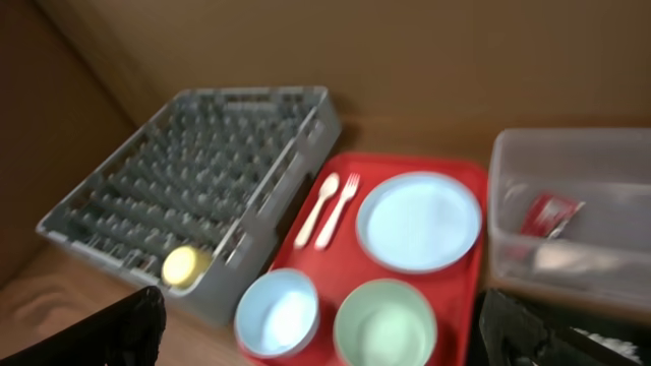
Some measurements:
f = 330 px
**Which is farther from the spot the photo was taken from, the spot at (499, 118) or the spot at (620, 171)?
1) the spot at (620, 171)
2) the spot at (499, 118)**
2

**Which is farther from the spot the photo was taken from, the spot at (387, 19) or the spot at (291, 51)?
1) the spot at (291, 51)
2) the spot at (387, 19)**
1

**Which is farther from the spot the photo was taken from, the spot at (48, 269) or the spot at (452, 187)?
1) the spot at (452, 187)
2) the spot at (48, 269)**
2

